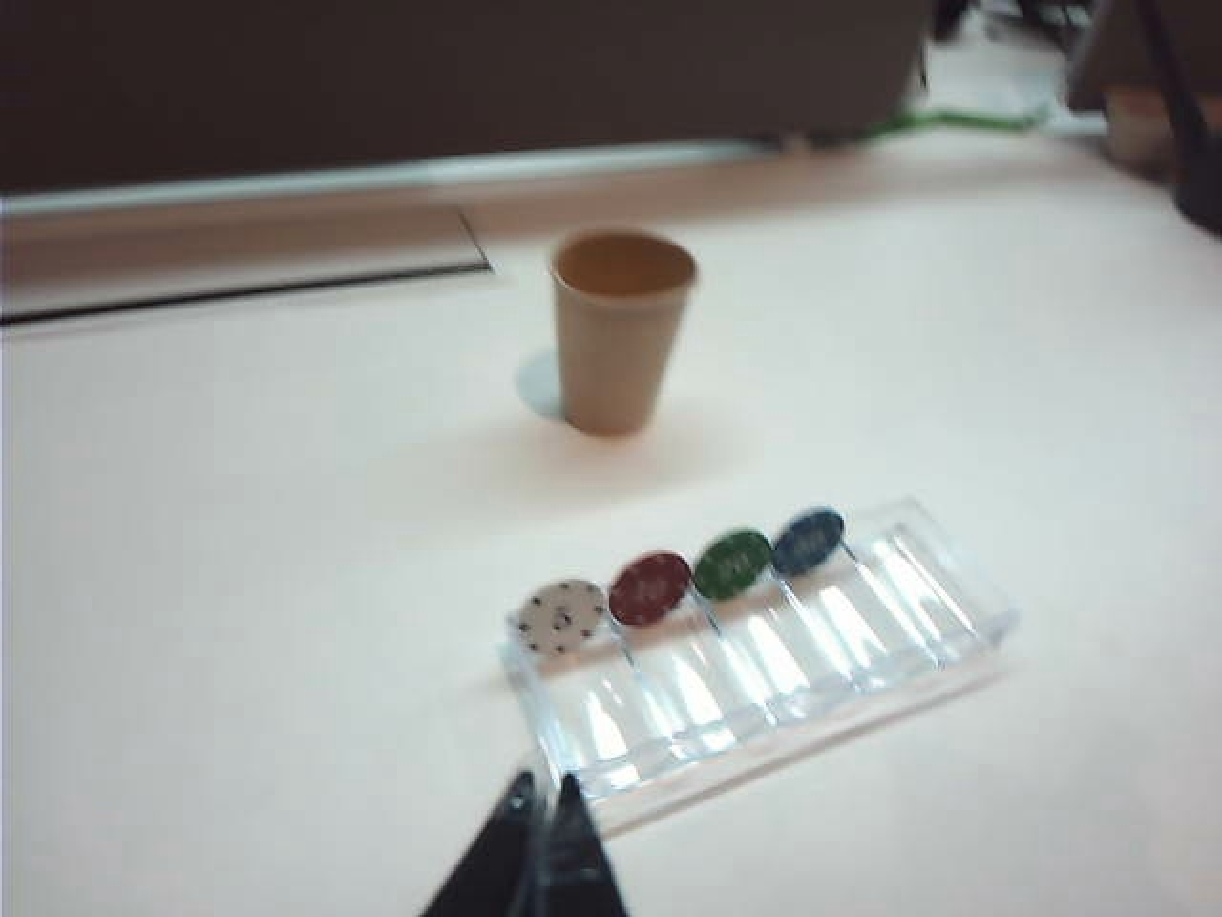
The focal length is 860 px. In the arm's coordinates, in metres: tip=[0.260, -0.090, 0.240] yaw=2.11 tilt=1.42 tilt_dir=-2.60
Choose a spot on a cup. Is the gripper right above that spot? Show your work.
Cup: pixel (621, 331)
Spot straight below the gripper: below the image
Offset right in the image ≈ 0.005 m
Offset up in the image ≈ 0.310 m
Image right, in the arm's axes = (cos(yaw), sin(yaw)) = (cos(2.11), sin(2.11)) = (-0.513, 0.858)
Image up, in the arm's axes = (-sin(yaw), cos(yaw)) = (-0.858, -0.513)
Move = offset right · image right + offset up · image up = 0.005 · (-0.513, 0.858) + 0.310 · (-0.858, -0.513) = (-0.269, -0.155) m
Goal = tip + move = (0.260, -0.090) + (-0.269, -0.155) = (-0.009, -0.245) m
Length of the move = √((-0.269)² + (-0.155)²) = 0.310 m
Lined up (within 0.02 m)? 0.310 ≥ 0.02, so no
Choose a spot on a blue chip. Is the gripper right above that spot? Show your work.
Blue chip: pixel (806, 541)
Spot straight below the gripper: below the image
Offset right in the image ≈ 0.092 m
Offset up in the image ≈ 0.235 m
Image right, in the arm's axes = (cos(yaw), sin(yaw)) = (cos(2.11), sin(2.11)) = (-0.513, 0.858)
Image up, in the arm's axes = (-sin(yaw), cos(yaw)) = (-0.858, -0.513)
Move = offset right · image right + offset up · image up = 0.092 · (-0.513, 0.858) + 0.235 · (-0.858, -0.513) = (-0.249, -0.042) m
Goal = tip + move = (0.260, -0.090) + (-0.249, -0.042) = (0.011, -0.132) m
Length of the move = √((-0.249)² + (-0.042)²) = 0.253 m
Lined up (within 0.02 m)? 0.253 ≥ 0.02, so no
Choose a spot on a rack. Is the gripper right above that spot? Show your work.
Rack: pixel (764, 660)
Spot straight below the gripper: below the image
Offset right in the image ≈ 0.071 m
Offset up in the image ≈ 0.187 m
Image right, in the arm's axes = (cos(yaw), sin(yaw)) = (cos(2.11), sin(2.11)) = (-0.513, 0.858)
Image up, in the arm's axes = (-sin(yaw), cos(yaw)) = (-0.858, -0.513)
Move = offset right · image right + offset up · image up = 0.071 · (-0.513, 0.858) + 0.187 · (-0.858, -0.513) = (-0.197, -0.035) m
Goal = tip + move = (0.260, -0.090) + (-0.197, -0.035) = (0.063, -0.125) m
Length of the move = √((-0.197)² + (-0.035)²) = 0.200 m
Lined up (within 0.02 m)? 0.200 ≥ 0.02, so no
